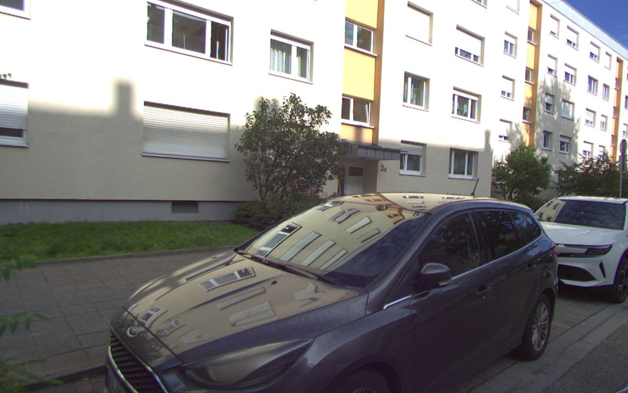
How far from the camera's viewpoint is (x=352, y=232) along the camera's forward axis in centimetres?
402

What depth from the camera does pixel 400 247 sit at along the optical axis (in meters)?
4.71

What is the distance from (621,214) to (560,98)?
28727 mm

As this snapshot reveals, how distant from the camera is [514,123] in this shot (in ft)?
89.7

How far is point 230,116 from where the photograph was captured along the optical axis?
1183cm

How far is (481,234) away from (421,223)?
1.84 feet

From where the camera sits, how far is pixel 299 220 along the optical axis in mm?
3524

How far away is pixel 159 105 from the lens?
35.1 ft

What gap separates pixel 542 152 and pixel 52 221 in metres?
25.4

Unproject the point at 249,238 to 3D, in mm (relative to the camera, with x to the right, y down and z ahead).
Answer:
(-541, 344, 3312)

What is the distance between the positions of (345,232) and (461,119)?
1682cm

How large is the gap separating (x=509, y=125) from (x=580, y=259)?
2399 cm

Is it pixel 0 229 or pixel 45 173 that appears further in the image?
pixel 45 173

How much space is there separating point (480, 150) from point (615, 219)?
45.6ft

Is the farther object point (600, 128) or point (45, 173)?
point (600, 128)

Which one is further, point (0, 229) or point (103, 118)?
point (103, 118)

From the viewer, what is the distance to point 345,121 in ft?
49.2

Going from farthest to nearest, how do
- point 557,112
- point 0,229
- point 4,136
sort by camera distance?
point 557,112, point 4,136, point 0,229

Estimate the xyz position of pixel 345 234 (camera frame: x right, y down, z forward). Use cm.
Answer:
(33, 38, 418)

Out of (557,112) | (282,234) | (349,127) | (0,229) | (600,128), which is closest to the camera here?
(282,234)

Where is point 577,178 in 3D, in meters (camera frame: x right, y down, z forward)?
(19.46, -1.25, 29.84)

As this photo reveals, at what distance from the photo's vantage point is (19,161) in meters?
8.74

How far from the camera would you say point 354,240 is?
13.5 ft
